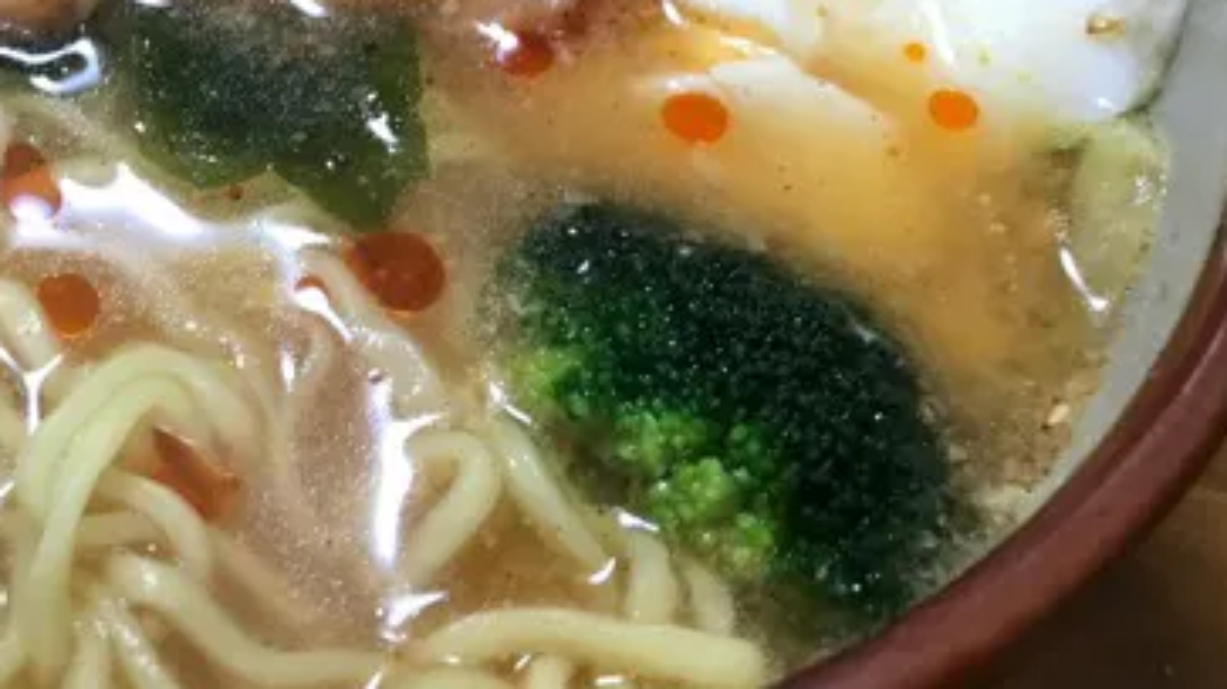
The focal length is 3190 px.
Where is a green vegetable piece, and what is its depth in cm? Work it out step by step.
Pixel: (731, 406)
Opposite edges: (518, 244), (937, 565)
Size in the image = √((937 − 518)² + (565 − 244)²) = 528 px
True size ≈ 4.7 cm
Distance from the camera = focal length × true size / size in the image = 3190 × 4.7 / 528 = 28.4 cm
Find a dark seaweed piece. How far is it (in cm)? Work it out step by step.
Pixel: (275, 96)
Opposite edges: (109, 45), (424, 143)
Size in the image = √((424 − 109)² + (143 − 45)²) = 330 px
True size ≈ 3.3 cm
Distance from the camera = focal length × true size / size in the image = 3190 × 3.3 / 330 = 31.9 cm
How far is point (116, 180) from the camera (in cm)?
31.3
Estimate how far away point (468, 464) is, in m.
0.290
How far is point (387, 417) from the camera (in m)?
0.296
